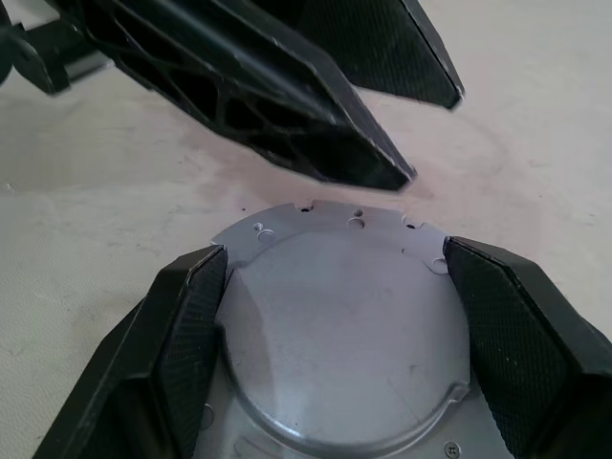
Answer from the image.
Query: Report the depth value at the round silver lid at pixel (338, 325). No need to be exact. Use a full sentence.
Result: Relative to the camera, the round silver lid at pixel (338, 325) sits at a depth of 88 mm.
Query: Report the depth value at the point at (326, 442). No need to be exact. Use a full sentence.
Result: Relative to the camera, the point at (326, 442) sits at a depth of 72 mm.
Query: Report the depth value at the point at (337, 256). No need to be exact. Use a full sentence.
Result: Relative to the camera, the point at (337, 256) sits at a depth of 103 mm.
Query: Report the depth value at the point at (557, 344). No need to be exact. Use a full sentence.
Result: Relative to the camera, the point at (557, 344) sits at a depth of 58 mm.
